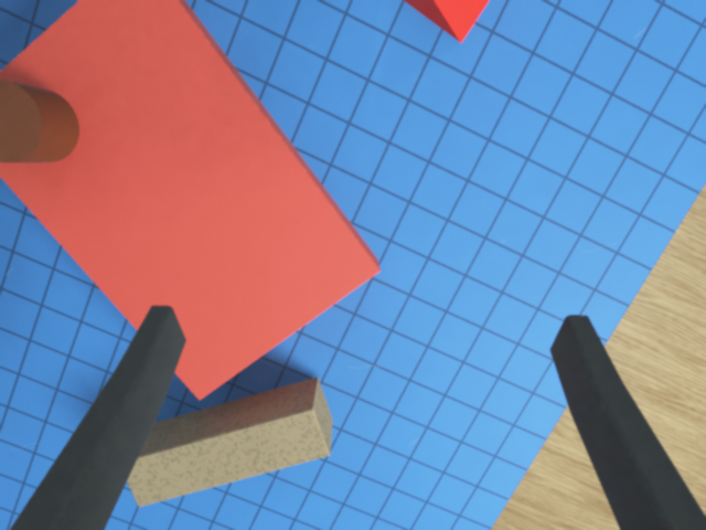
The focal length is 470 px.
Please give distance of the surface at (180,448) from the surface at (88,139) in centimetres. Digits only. 16.2
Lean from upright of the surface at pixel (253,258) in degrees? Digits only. 90
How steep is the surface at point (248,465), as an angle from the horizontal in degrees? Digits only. 0
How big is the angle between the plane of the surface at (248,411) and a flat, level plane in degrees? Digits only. 90
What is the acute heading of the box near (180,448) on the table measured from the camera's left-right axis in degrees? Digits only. 17
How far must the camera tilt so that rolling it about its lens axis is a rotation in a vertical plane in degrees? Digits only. 77
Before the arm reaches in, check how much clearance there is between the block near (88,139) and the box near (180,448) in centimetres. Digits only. 1.8
